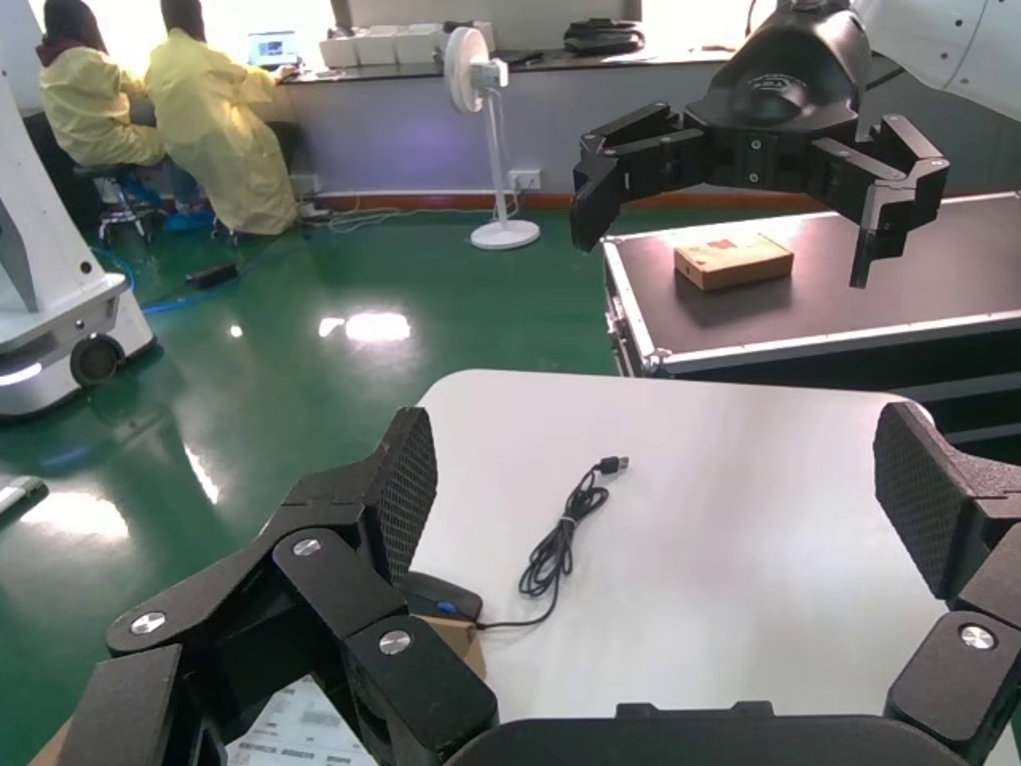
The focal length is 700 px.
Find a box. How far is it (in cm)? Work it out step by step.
Pixel: (733, 262)
Endpoints: (678, 271), (790, 251)
Apparent size = sqrt((790 - 678)^2 + (271 - 251)^2) = 114 px
Actual size ≈ 27.4 cm
Distance = focal length * actual size / apparent size = 700 * 27.4 / 114 = 168.2 cm
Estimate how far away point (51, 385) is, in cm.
219.9
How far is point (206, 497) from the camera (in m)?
1.905
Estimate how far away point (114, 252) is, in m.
3.281
